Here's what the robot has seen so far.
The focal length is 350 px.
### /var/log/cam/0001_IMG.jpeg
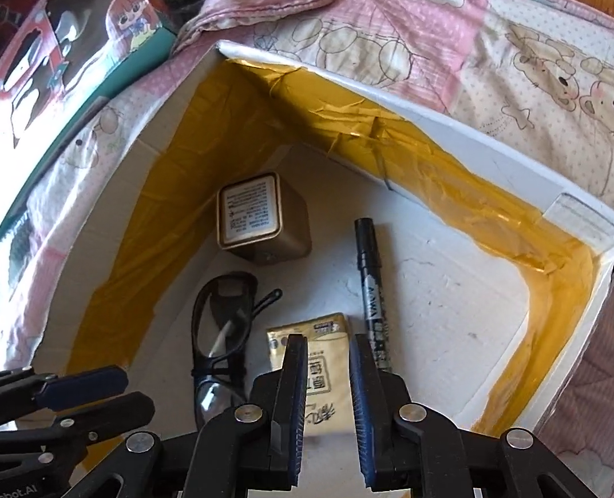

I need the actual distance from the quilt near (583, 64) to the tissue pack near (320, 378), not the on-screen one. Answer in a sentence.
I'd say 33.2cm.
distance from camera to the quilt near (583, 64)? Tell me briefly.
Approximately 20.5cm.
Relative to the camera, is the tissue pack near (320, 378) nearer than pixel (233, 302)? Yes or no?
Yes
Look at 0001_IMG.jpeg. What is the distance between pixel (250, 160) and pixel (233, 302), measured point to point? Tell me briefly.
10.4cm or so.
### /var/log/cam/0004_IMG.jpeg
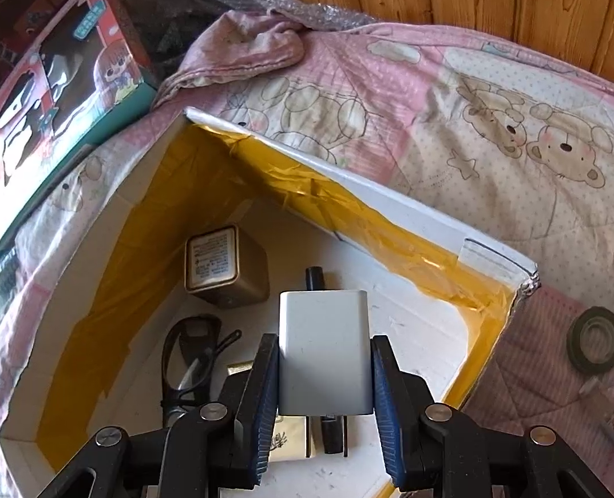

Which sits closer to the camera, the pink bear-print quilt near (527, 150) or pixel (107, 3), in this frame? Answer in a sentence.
The closer one is the pink bear-print quilt near (527, 150).
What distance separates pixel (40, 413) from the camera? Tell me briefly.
Around 20.2cm.
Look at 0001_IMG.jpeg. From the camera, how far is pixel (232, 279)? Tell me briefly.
Around 25.5cm.
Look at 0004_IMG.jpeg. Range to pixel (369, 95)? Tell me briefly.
Roughly 31.8cm from the viewpoint.
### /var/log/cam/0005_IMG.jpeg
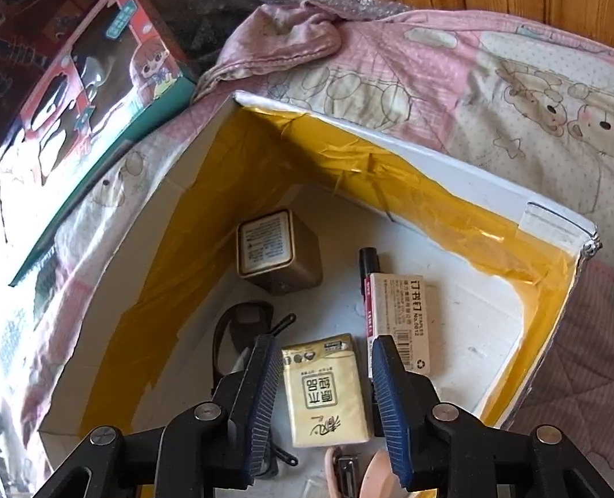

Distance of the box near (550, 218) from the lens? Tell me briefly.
11.6cm from the camera.
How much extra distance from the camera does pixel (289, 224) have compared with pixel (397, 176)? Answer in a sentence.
Pixel (289, 224) is 6.1cm farther back.
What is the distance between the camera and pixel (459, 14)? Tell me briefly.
About 29.4cm from the camera.
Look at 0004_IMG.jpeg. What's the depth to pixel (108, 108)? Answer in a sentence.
Pixel (108, 108) sits about 34.4cm away.
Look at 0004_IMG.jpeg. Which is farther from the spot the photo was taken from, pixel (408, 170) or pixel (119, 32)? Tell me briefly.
Probably pixel (119, 32).
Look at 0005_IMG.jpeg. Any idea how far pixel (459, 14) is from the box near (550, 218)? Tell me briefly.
Close to 30.7cm.
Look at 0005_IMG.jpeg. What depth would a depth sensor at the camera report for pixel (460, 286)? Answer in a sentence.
It's roughly 22.7cm from the lens.
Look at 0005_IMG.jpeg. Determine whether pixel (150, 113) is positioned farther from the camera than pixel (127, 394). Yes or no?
Yes
